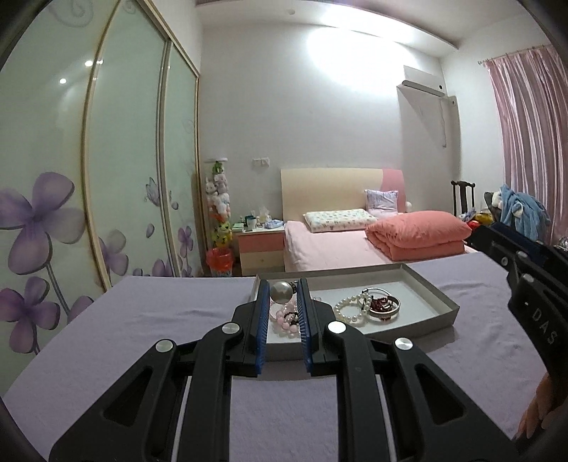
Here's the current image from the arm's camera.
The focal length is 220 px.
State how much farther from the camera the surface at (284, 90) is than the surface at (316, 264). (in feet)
2.6 ft.
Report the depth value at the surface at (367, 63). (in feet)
6.5 ft.
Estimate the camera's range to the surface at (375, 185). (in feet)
7.4 ft.
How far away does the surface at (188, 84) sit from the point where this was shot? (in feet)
5.5 ft.
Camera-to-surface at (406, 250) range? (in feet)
3.9 ft.
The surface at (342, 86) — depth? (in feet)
6.8 ft.
